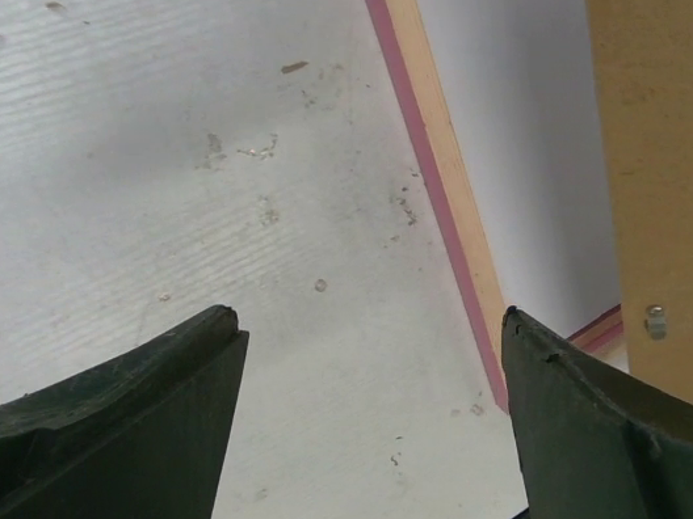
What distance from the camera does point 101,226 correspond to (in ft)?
0.844

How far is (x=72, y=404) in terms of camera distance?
8.5 centimetres

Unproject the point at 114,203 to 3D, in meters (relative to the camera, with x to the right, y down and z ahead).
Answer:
(-0.101, -0.025, 0.257)

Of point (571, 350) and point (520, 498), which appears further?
point (520, 498)

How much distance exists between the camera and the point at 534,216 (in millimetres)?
338

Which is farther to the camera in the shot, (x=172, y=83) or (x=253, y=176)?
(x=253, y=176)

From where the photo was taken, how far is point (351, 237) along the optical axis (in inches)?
11.83

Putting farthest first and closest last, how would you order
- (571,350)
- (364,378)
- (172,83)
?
(364,378)
(172,83)
(571,350)

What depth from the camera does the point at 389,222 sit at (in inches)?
12.03

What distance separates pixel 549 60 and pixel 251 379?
0.789 ft

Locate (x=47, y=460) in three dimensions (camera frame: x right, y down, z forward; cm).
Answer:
(-3.5, 2.4, 6.9)

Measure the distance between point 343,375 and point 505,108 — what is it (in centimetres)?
17.6

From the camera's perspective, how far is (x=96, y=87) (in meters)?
0.241

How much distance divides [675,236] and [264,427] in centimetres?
22.7

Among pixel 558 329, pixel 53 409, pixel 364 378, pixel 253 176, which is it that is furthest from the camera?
pixel 558 329

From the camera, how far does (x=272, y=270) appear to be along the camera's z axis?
0.291 metres

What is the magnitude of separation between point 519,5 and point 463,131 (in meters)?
0.072

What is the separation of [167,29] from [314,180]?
0.092m

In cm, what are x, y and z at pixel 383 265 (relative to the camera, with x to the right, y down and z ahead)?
(2.1, 0.3, 31.2)

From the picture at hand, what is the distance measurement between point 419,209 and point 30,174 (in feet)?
0.601

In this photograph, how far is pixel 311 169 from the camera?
0.927 feet

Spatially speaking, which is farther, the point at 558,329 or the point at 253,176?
the point at 558,329

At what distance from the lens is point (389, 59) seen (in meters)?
0.276
